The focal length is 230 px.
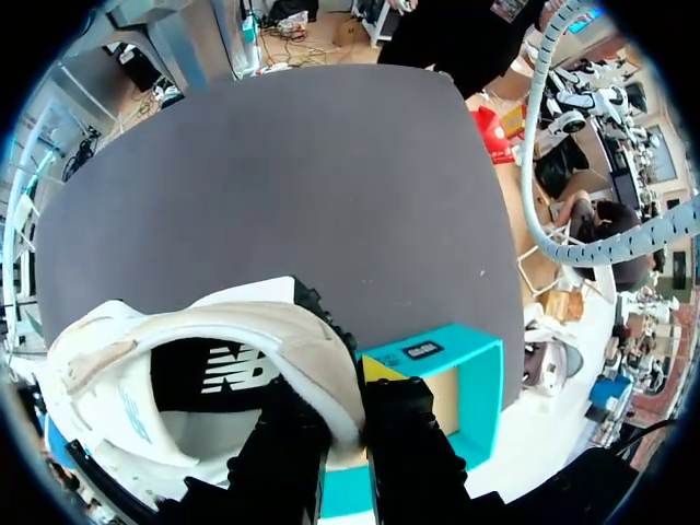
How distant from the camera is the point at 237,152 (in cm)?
36.7

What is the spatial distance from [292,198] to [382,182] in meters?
0.167

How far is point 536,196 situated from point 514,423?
1.620m

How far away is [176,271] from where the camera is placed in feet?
1.131

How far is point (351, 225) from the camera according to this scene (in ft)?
1.298

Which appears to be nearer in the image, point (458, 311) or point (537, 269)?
point (458, 311)

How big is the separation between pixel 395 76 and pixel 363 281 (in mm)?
516

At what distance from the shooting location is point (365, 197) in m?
0.401

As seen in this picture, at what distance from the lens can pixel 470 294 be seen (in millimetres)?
429

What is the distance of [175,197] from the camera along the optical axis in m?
0.346

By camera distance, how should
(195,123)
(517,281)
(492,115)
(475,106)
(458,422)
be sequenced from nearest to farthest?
(195,123) < (458,422) < (517,281) < (492,115) < (475,106)

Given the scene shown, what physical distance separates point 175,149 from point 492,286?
2.481 feet

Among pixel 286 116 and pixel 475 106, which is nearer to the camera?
pixel 286 116

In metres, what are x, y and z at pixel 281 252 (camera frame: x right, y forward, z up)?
(-0.111, 0.377, 0.027)

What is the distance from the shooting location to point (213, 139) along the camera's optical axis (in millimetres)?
359

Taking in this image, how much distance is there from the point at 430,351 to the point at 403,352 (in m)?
0.046

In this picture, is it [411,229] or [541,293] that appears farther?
[541,293]

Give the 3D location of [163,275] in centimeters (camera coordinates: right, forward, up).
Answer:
(-35.2, 33.9, -1.3)

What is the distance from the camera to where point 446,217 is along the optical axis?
42.5cm

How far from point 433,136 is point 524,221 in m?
1.498

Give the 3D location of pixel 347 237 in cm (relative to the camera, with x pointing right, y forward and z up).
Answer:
(-0.1, 39.4, 5.2)

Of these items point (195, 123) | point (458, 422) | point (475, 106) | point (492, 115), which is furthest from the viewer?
point (475, 106)

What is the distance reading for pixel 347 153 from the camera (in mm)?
399
